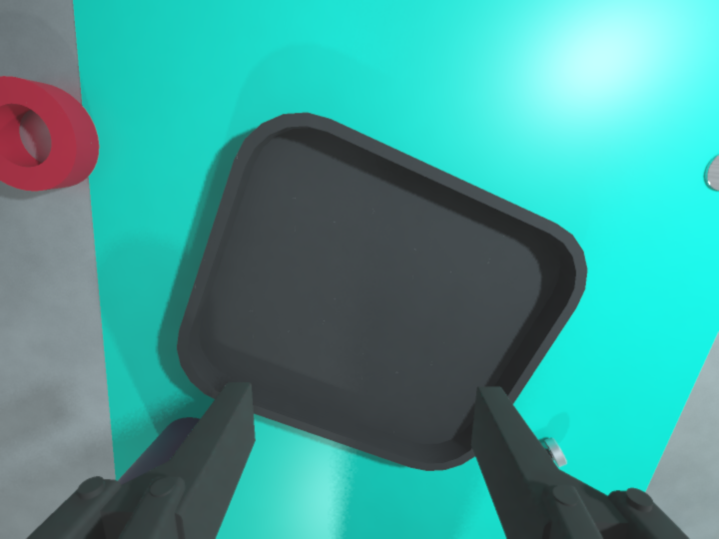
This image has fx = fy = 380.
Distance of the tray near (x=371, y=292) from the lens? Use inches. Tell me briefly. The estimated depth of the tray near (x=371, y=292) from the camera is 9.7 in.
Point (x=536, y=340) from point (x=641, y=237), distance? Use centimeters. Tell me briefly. distance from point (x=536, y=340) to point (x=641, y=237) is roughly 9.3 cm
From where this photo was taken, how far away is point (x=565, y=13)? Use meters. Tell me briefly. In camera coordinates, point (x=565, y=13) has a depth of 0.203 m.
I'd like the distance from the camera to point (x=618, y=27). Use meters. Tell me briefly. Looking through the camera, point (x=618, y=27) is about 0.205 m away.
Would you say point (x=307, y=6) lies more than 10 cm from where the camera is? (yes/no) Yes
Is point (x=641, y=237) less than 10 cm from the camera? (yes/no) No
